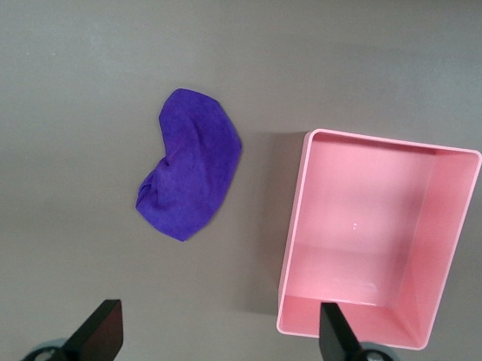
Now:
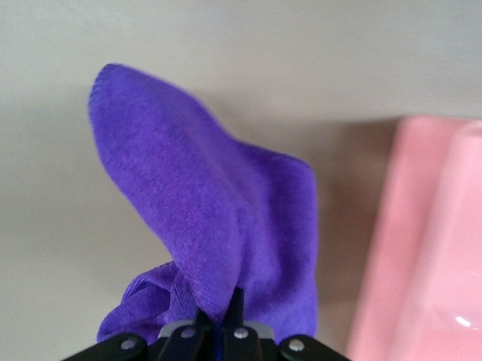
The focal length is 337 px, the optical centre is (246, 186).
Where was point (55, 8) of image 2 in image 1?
[130, 67]
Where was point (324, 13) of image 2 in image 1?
[263, 77]
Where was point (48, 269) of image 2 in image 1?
[103, 208]
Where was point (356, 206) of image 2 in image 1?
[281, 180]
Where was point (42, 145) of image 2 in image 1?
[112, 134]
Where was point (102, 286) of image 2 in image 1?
[133, 220]
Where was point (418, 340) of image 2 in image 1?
[321, 270]
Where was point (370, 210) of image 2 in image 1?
[289, 183]
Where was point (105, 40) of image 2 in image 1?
[153, 83]
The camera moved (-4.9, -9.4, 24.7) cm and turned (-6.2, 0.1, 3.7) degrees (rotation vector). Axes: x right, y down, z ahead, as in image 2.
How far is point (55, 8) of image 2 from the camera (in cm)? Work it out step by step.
Match in image 1: (130, 67)
Lens distortion: small
Corrected for the turn = (130, 67) rotated by (6.2, -0.1, -3.7) degrees = (115, 32)
Shift in x = 115 - 55 = 60 px
Pixels from centre = 115 - 246 = -131 px
Depth = (focal length × move right - pixels from centre × move ahead) / shift = (337 × (-4.9) - (-131) × 24.7) / 60 = (-1651.3 - (-3235.7)) / 60 = 1584.4 / 60 = 26.4 cm
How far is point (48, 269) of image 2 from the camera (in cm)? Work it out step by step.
Match in image 1: (103, 208)
Lens distortion: small
Corrected for the turn = (103, 208) rotated by (6.2, -0.1, -3.7) degrees = (103, 181)
Shift in y = 181 - 269 = -88 px
Pixels from centre = 181 - 186 = -5 px
Depth = (focal length × move down - pixels from centre × move ahead) / shift = (337 × (-9.4) - (-5) × 24.7) / (-88) = (-3167.8 - (-123.5)) / (-88) = -3044.3 / (-88) = 34.6 cm
